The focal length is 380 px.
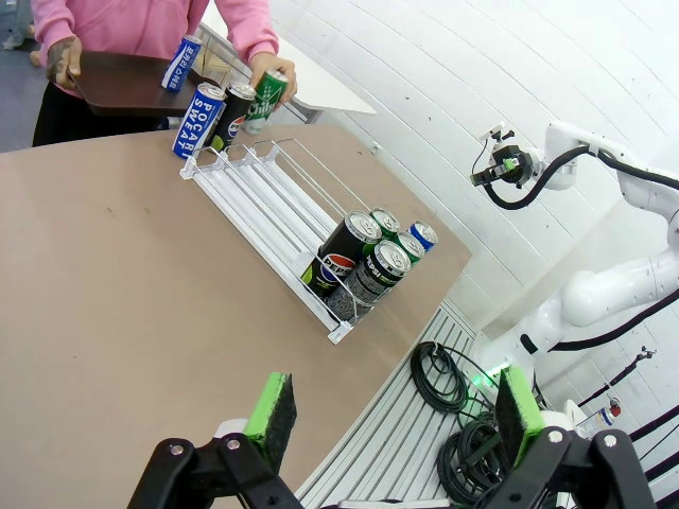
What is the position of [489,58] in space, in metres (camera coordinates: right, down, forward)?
(0.746, -0.992, 1.623)

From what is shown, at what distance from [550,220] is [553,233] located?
0.072 metres

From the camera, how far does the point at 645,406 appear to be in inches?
63.01

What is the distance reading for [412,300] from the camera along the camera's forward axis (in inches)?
29.16

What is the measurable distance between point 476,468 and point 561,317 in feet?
1.368

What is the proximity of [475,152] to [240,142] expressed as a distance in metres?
1.415

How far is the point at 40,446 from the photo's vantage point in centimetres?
23.8

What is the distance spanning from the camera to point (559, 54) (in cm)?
143.8

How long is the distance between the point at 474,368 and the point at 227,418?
75.2 cm

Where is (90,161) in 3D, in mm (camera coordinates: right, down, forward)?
(-381, -149, 491)

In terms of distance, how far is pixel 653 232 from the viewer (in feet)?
4.566

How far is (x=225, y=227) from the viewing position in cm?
57.4

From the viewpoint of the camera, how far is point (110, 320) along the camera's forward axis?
1.207ft

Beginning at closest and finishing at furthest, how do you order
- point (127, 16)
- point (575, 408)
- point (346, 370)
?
point (346, 370) → point (127, 16) → point (575, 408)

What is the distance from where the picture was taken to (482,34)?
1595mm

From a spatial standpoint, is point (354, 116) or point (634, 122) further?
point (354, 116)

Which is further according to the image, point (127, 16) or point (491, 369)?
point (491, 369)
